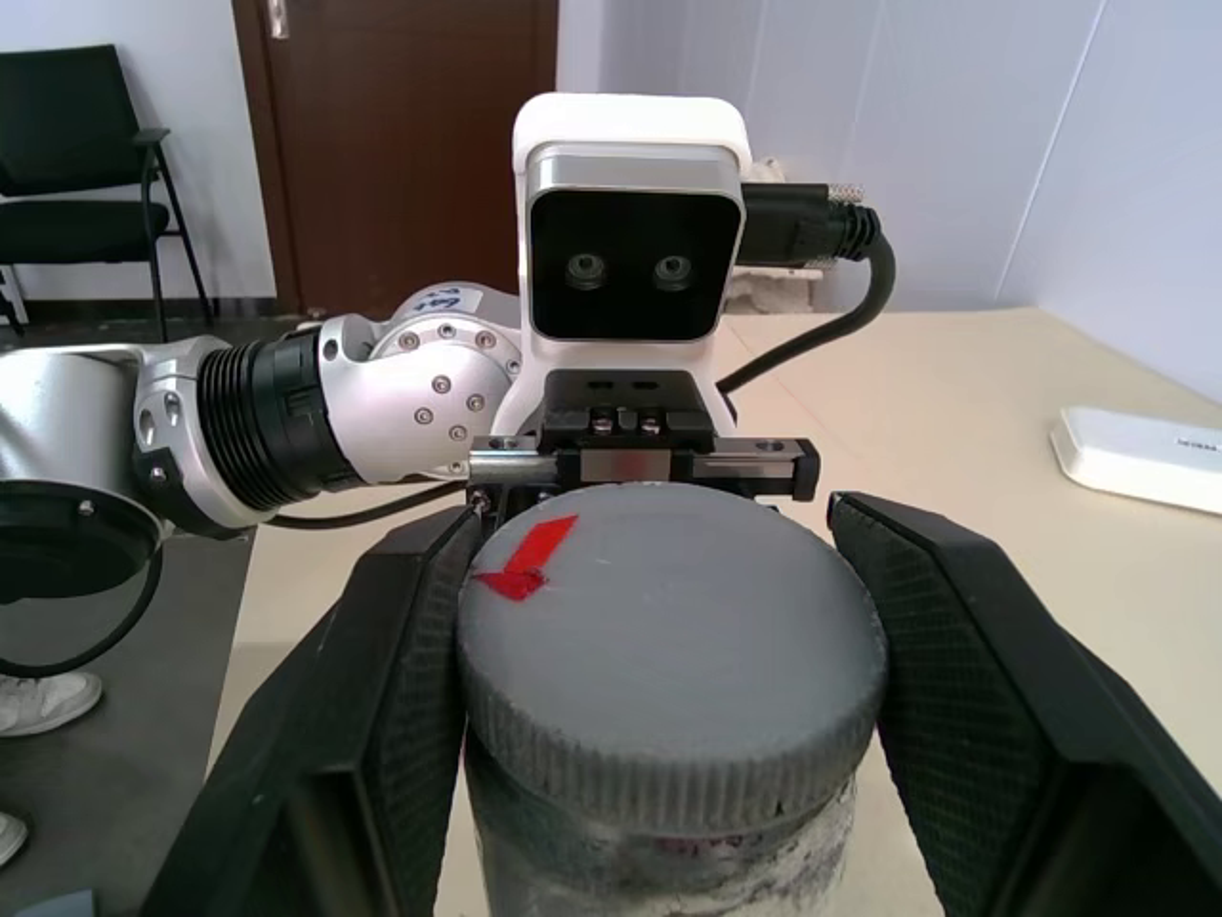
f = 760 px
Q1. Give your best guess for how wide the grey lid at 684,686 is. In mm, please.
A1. ~44 millimetres

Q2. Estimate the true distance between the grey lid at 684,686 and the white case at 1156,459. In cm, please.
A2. ~62.5 centimetres

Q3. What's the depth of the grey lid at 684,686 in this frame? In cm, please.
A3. ~7.4 centimetres

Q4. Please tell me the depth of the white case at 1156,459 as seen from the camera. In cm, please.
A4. ~55.6 centimetres

